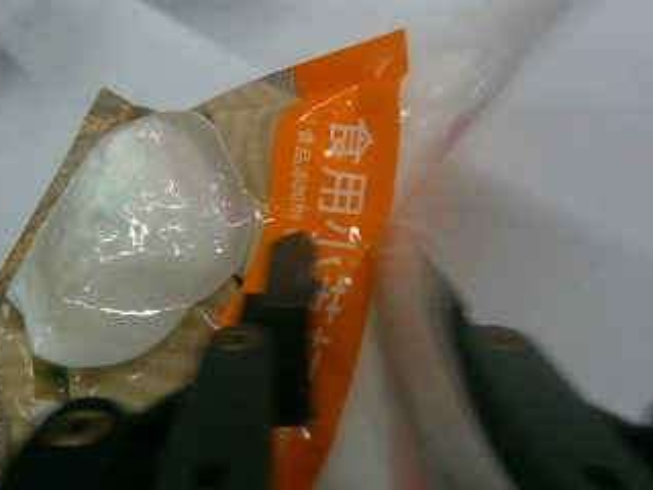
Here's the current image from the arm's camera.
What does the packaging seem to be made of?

It seems to be made of shiny plastic.

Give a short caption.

Gripper reaching over a printed packet

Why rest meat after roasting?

Resting helps the meat keep its juices when it is cut.

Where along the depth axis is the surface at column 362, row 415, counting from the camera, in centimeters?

roughly 10.6 cm

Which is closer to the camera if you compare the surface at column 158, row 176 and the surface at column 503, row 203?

the surface at column 158, row 176

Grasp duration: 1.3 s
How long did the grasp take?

The grasp took 1.3 s.

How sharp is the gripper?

Blurry and out of focus

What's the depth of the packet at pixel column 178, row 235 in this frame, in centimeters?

roughly 11.3 cm

